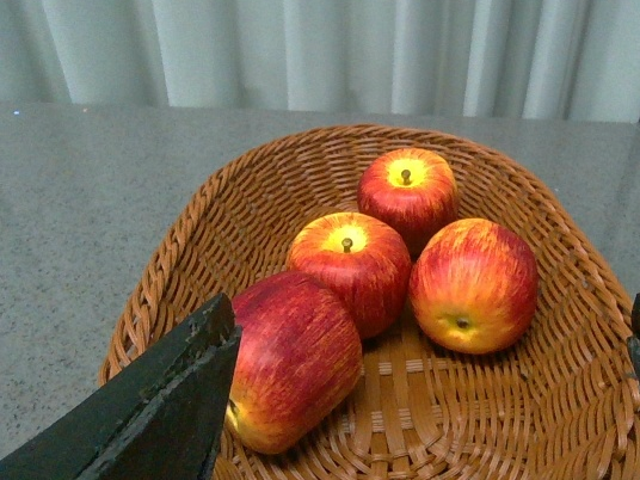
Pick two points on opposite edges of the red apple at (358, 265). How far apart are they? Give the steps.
Actual size ≈ 6.8 cm
Endpoints: (312, 221), (401, 307)
Size in the image = sqrt((401 - 312)^2 + (307 - 221)^2) = 124 px
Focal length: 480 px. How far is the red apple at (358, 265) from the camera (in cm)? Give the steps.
Distance = focal length * actual size / size in the image = 480 * 6.8 / 124 = 26.3 cm
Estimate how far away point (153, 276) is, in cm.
23.8
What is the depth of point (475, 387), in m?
0.248
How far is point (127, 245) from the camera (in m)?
0.369
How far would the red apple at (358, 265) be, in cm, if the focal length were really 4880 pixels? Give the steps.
Distance = focal length * actual size / size in the image = 4880 * 6.8 / 124 = 267.6 cm
